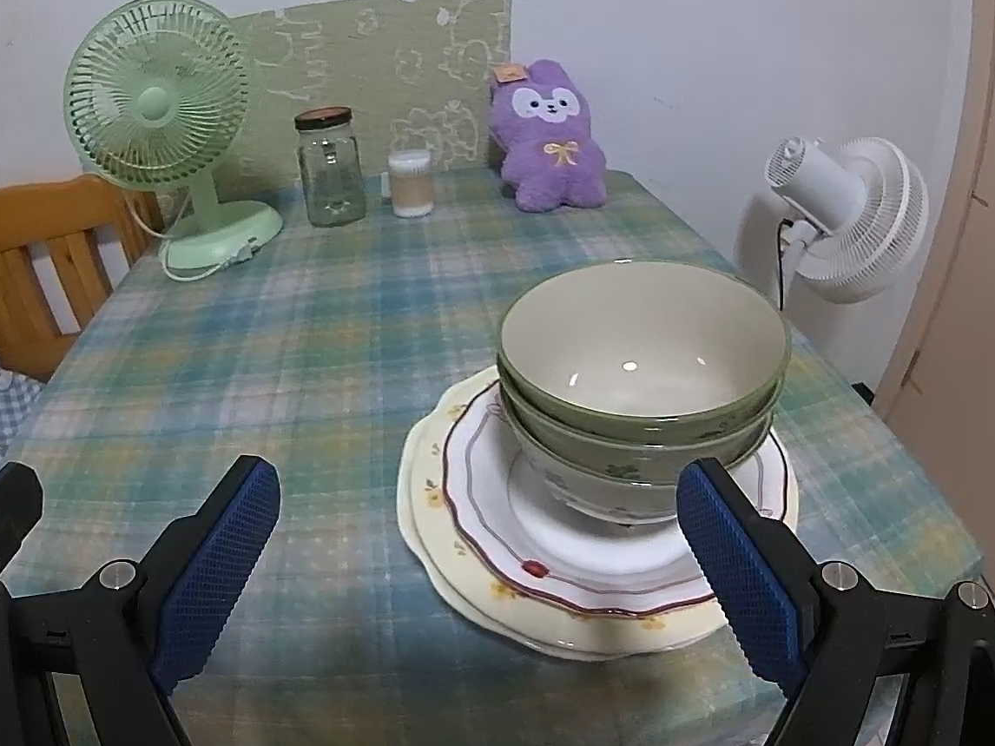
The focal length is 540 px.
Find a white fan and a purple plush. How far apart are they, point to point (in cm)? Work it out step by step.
White fan: pixel (863, 200), depth: about 64.9 cm
Purple plush: pixel (540, 118), depth: about 63.4 cm
Offset in the image plane: about 51.5 cm
Depth offset = 64.9 - 63.4 = 1.5 cm
Total distance = sqrt(offset in the image plane^2 + depth offset^2) = sqrt(51.5^2 + 1.5^2) = 51.5 cm
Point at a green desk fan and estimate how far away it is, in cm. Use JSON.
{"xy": [159, 79], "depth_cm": 41.8}
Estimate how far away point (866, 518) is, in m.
0.250
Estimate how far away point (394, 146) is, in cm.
73.5
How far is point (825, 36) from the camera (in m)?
0.701
